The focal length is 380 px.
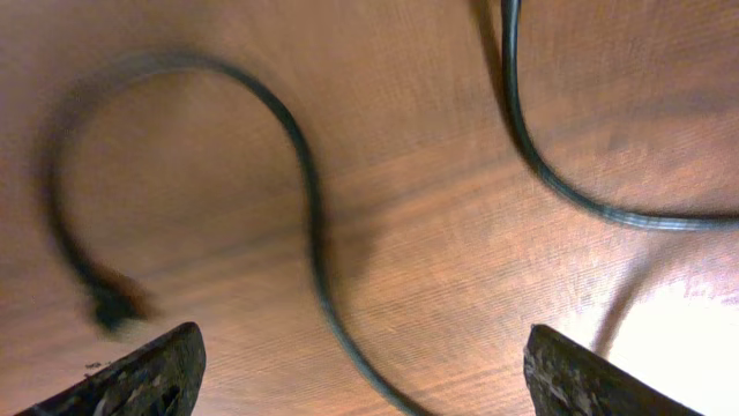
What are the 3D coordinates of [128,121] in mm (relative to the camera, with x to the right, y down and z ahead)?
(-119, -43, 186)

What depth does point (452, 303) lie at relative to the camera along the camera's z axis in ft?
0.541

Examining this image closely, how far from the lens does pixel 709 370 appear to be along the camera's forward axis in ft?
0.497

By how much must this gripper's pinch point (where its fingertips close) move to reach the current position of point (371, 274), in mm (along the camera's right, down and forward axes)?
(2, -5, 75)

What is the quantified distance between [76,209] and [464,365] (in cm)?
20.3

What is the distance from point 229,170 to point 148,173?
0.042 m

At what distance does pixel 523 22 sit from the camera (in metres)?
0.165

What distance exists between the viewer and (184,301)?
18.0 cm

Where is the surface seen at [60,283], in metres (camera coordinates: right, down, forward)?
(-0.155, 0.039, 0.188)

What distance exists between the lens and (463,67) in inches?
6.58

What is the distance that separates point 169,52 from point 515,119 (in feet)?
0.554

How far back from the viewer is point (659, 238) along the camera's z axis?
0.155 metres

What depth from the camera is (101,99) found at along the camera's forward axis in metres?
0.188

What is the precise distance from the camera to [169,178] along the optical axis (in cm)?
18.2

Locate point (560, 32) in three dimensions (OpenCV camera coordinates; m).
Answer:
(0.085, -0.076, 0.163)

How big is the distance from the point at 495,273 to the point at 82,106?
21.8cm

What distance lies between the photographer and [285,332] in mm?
174

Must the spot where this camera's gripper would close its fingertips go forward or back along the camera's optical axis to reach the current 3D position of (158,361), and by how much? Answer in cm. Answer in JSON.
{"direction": "back", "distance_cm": 1.9}

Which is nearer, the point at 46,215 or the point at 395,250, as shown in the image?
the point at 395,250

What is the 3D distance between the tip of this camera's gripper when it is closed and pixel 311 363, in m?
0.089

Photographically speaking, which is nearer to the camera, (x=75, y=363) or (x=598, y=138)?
(x=598, y=138)

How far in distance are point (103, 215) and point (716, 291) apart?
0.914ft

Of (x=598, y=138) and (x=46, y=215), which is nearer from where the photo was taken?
(x=598, y=138)

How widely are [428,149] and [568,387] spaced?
0.113 m

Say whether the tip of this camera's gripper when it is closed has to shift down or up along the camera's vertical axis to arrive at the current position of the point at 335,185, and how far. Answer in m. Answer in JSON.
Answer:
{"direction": "up", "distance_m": 0.045}
